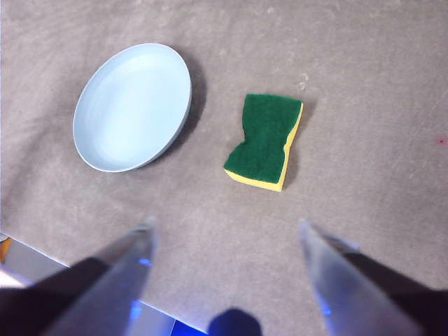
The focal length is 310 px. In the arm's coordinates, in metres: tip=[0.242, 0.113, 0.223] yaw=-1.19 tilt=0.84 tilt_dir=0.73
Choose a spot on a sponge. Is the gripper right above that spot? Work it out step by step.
Sponge: pixel (257, 164)
Where the gripper would land: (301, 271)
Gap right in the image ~ -0.033 m
Gap up in the image ~ 0.107 m
Image right, in the arm's axes = (cos(yaw), sin(yaw)) = (cos(-1.19), sin(-1.19)) = (0.372, -0.928)
Image up, in the arm's axes = (-sin(yaw), cos(yaw)) = (0.928, 0.372)
Move = gap right * image right + gap up * image up = -0.033 * (0.372, -0.928) + 0.107 * (0.928, 0.372) = (0.087, 0.070) m
New position = tip + move = (0.242, 0.113) + (0.087, 0.070) = (0.329, 0.183) m
Length of the move = sqrt(0.087**2 + 0.070**2) = 0.112 m
Lined up (within 0.02 m)? 0.112 >= 0.02, so no
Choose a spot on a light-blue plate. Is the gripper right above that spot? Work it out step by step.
Light-blue plate: pixel (131, 112)
Where the gripper would land: (301, 271)
Gap right in the image ~ -0.230 m
Gap up in the image ~ 0.227 m
Image right, in the arm's axes = (cos(yaw), sin(yaw)) = (cos(-1.19), sin(-1.19)) = (0.372, -0.928)
Image up, in the arm's axes = (-sin(yaw), cos(yaw)) = (0.928, 0.372)
Move = gap right * image right + gap up * image up = -0.230 * (0.372, -0.928) + 0.227 * (0.928, 0.372) = (0.125, 0.298) m
New position = tip + move = (0.242, 0.113) + (0.125, 0.298) = (0.367, 0.411) m
Length of the move = sqrt(0.125**2 + 0.298**2) = 0.323 m
Lined up (within 0.02 m)? 0.323 >= 0.02, so no
